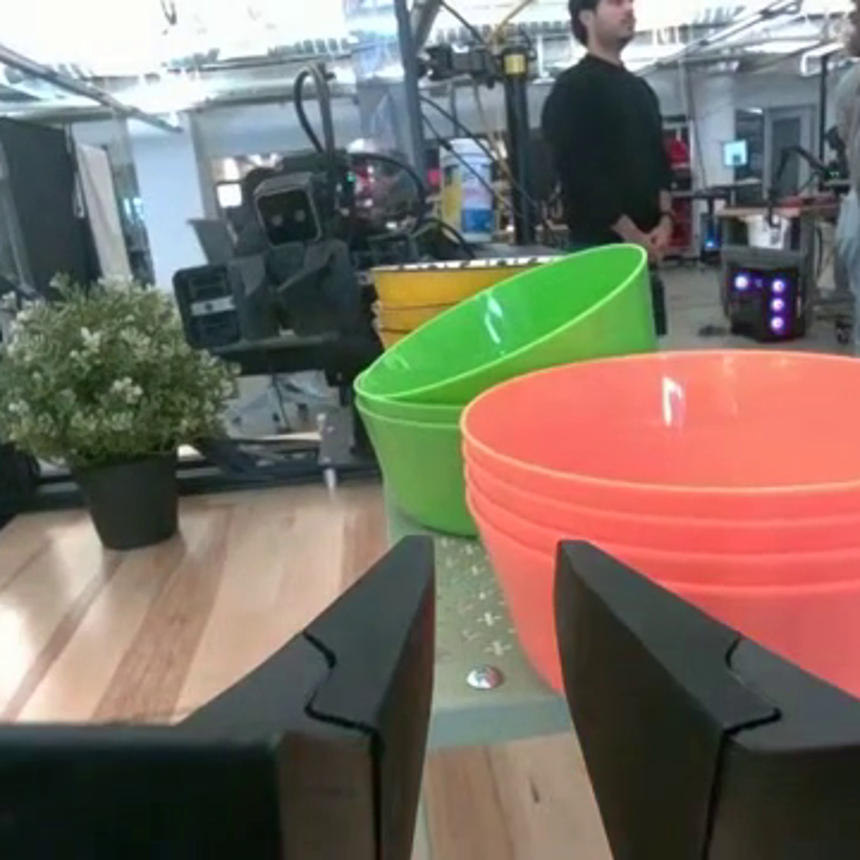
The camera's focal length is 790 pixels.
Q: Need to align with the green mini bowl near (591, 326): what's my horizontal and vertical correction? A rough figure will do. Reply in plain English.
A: Jog 0.04 meters to the right and 0.00 meters up.
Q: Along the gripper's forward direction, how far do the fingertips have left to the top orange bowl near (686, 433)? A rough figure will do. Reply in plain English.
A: I'd say 0.13 meters.
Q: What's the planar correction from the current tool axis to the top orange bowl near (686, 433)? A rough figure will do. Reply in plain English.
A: Aligning the claw with the top orange bowl near (686, 433) in the gripper frame takes 0.07 meters to the right and 0.03 meters down.
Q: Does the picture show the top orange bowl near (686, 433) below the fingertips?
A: No.
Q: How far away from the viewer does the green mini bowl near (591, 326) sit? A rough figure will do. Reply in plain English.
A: That's 0.25 meters.
